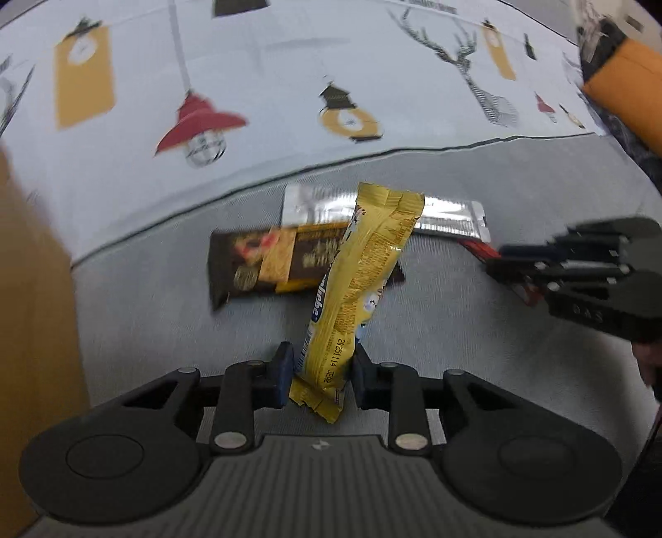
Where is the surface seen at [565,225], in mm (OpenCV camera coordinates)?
(259, -55, 255)

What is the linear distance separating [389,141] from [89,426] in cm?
29.0

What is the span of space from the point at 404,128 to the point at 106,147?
0.907 ft

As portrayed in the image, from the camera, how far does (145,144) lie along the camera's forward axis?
7.87 inches

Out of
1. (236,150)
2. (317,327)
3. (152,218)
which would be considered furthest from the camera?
(236,150)

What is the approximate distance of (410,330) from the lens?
0.577 feet

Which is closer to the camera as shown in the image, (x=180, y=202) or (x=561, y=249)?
(x=561, y=249)

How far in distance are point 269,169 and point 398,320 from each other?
144mm

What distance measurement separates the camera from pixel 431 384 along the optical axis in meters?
0.093

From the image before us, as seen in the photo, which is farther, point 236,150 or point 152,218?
point 236,150

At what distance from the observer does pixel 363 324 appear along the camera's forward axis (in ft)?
0.431

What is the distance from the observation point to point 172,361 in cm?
15.1

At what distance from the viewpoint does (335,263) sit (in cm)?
13.3

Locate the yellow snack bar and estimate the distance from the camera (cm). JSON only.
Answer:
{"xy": [364, 282], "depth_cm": 12.7}

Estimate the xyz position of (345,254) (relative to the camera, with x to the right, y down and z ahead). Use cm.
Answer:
(0.8, -0.9, 13.0)

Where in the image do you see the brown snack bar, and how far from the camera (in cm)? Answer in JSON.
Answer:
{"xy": [265, 265], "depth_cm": 17.1}

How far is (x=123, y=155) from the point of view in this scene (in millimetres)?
194

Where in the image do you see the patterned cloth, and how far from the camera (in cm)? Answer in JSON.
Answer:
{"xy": [269, 83], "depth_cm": 23.4}

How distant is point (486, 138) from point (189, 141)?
12.77 inches

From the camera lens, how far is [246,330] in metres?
0.166

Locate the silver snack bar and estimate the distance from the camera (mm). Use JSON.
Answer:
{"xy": [447, 217], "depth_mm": 214}
